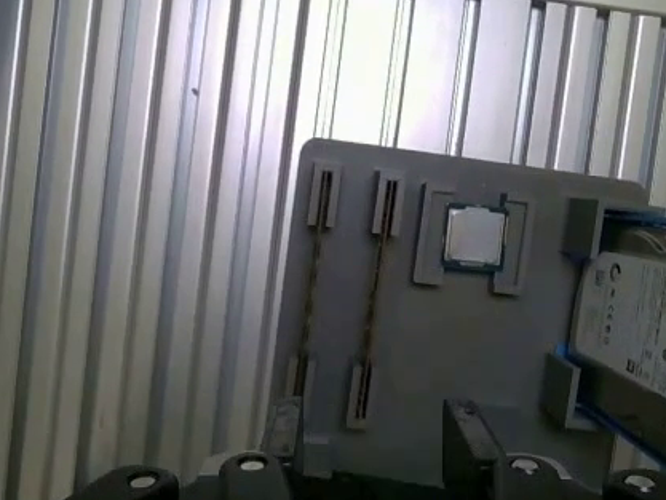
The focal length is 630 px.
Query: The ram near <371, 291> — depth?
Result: Roughly 37.1 cm
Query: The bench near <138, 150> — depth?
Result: Roughly 36.6 cm
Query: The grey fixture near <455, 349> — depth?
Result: Roughly 37.6 cm
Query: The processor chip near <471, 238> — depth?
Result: Roughly 36.0 cm
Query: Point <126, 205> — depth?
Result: Roughly 36.8 cm
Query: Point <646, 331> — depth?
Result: Roughly 30.0 cm
